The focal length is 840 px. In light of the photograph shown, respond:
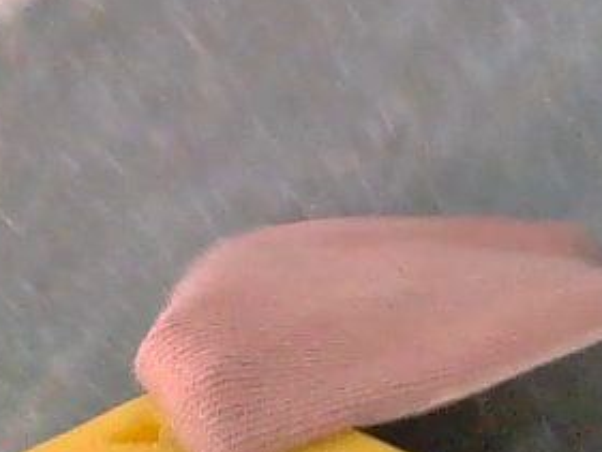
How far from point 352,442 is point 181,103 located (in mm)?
401

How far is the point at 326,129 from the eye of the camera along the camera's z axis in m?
0.420

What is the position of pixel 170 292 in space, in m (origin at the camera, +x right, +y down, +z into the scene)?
(-0.071, 0.035, 0.456)

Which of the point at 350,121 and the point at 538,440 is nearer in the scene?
the point at 538,440

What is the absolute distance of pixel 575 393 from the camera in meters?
0.356

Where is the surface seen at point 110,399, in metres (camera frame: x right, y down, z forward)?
(-0.106, 0.095, 0.468)

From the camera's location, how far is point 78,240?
0.492 meters

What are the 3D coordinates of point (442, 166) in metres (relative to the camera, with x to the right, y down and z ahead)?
(0.064, -0.028, 0.389)

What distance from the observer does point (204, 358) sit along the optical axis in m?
0.083

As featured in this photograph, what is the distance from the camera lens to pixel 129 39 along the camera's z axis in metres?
0.489

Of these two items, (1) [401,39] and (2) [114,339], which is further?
(2) [114,339]

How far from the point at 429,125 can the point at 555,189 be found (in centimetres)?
6.4

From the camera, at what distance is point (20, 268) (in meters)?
0.512

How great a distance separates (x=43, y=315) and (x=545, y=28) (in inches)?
12.70

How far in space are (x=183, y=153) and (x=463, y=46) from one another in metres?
0.164

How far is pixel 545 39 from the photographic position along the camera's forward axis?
37.2 centimetres

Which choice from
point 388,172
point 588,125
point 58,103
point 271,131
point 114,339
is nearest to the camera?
point 588,125

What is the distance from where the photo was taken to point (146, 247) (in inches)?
18.35

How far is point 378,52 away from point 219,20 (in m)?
0.100

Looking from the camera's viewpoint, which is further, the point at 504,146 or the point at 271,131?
the point at 271,131

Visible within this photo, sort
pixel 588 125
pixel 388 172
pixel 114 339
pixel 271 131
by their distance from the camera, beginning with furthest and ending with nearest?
pixel 114 339 → pixel 271 131 → pixel 388 172 → pixel 588 125

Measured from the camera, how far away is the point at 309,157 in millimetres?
422

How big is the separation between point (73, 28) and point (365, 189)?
0.230 meters
